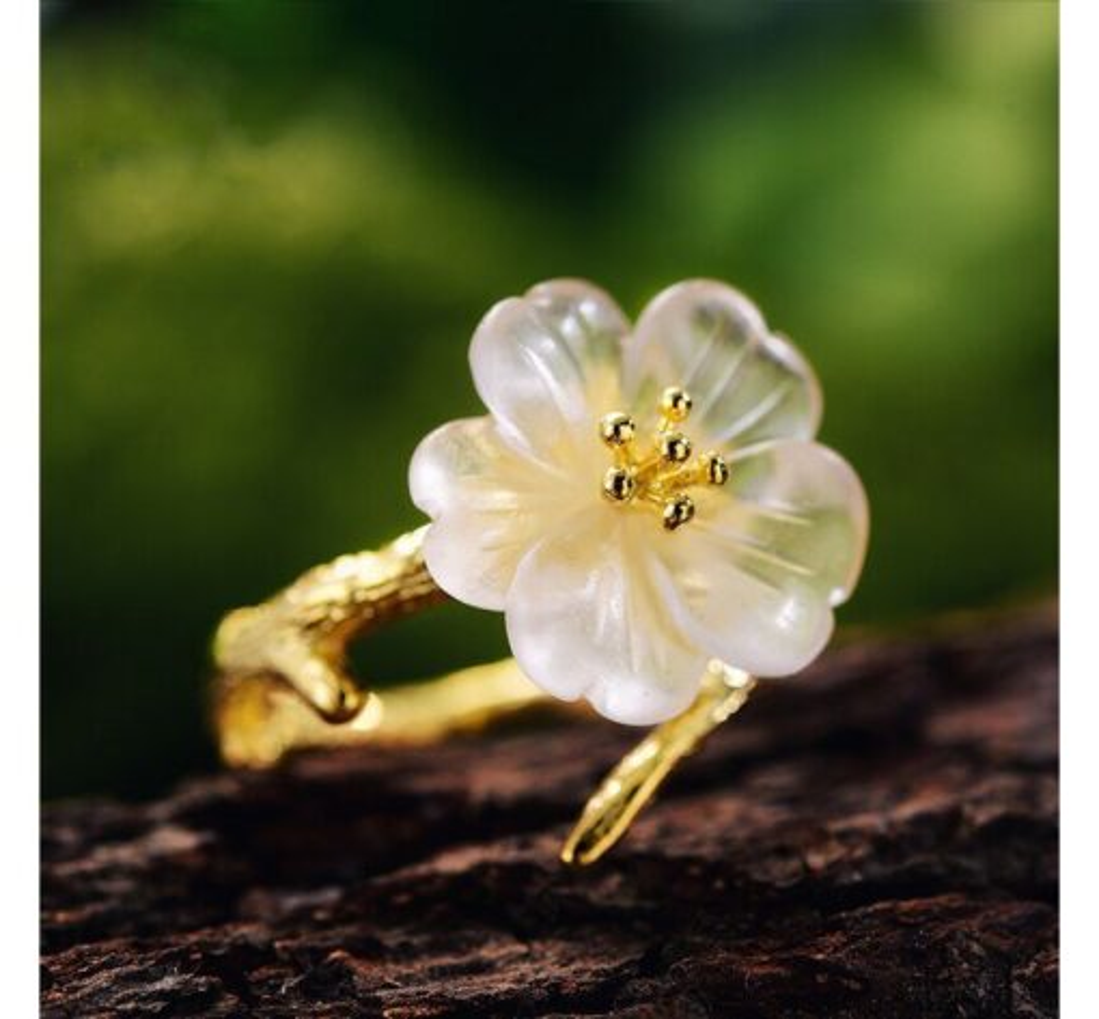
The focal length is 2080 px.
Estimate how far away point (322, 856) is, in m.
0.079
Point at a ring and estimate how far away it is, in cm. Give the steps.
Position in the image: (582, 546)
Edges: (220, 746), (822, 410)
Span in the image = √((822 − 220)² + (746 − 410)²) = 689 px
Real span ≈ 2.4 cm
Distance = focal length × real span / span in the image = 2080 × 2.4 / 689 = 7.2 cm
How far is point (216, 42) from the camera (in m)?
0.100
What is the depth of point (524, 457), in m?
0.070
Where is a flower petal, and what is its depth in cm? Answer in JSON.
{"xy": [770, 556], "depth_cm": 7.2}
